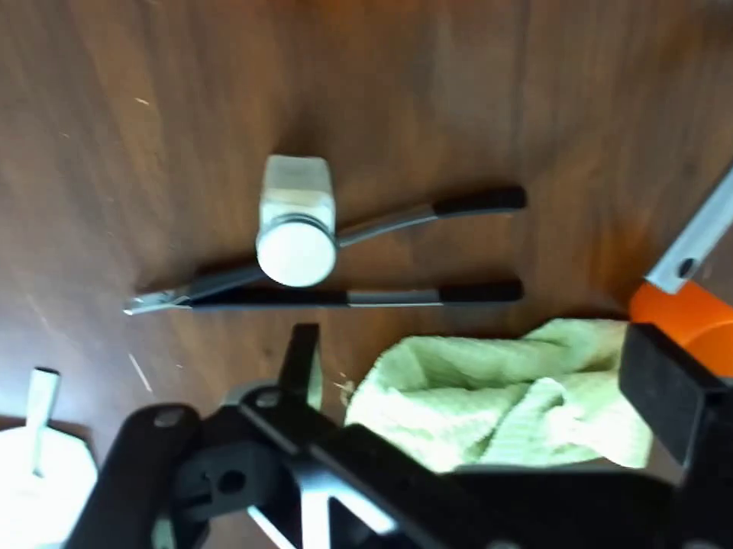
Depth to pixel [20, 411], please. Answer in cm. 49.6 cm.
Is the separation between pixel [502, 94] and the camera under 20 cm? No.
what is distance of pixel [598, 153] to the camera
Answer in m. 0.418 m.
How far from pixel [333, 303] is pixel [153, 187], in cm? 16.0 cm.
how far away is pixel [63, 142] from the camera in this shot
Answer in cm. 37.4 cm.
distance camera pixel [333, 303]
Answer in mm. 453 mm.
